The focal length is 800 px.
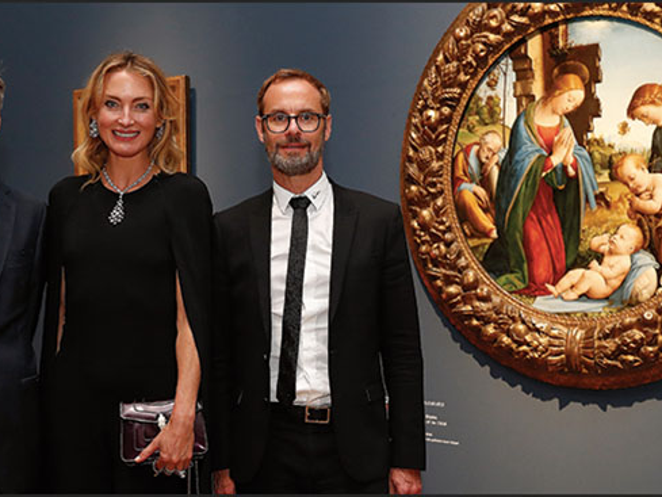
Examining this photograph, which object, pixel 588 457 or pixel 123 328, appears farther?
pixel 588 457

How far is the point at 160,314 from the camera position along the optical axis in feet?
7.27

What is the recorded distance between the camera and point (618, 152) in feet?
8.64

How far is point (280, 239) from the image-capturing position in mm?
2416

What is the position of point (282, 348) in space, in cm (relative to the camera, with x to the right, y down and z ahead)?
(-14, 29, 231)

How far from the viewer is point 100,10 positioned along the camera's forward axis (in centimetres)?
367

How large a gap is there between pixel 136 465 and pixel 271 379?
441mm

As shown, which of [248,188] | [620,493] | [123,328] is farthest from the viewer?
[248,188]

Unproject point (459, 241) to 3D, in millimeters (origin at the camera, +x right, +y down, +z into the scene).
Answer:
(459, -24, 2887)

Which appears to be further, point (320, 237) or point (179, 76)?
point (179, 76)

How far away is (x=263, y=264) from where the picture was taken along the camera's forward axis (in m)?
2.36

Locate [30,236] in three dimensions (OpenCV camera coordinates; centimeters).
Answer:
(-89, -4, 233)

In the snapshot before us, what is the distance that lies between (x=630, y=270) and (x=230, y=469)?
140cm

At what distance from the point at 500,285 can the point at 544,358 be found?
30 centimetres

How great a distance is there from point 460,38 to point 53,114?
78.4 inches

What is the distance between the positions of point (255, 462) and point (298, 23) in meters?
1.81

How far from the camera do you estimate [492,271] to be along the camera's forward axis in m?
2.84

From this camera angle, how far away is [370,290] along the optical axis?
2.35 m

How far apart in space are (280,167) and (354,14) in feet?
3.35

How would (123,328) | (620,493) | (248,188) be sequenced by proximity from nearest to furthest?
(123,328)
(620,493)
(248,188)

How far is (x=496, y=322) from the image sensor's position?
9.15ft

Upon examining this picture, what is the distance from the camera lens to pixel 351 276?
91.9 inches

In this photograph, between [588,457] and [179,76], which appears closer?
[588,457]
